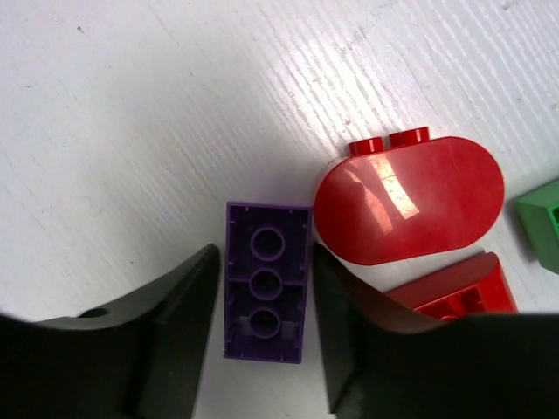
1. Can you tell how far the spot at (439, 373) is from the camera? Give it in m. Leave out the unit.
0.041
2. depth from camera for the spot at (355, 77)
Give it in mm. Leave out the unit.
136
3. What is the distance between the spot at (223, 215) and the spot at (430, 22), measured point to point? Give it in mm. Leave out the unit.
113
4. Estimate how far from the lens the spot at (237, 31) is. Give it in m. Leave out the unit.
0.136
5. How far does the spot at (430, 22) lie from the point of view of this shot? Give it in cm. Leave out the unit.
13.1
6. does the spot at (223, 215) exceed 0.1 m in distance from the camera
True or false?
true
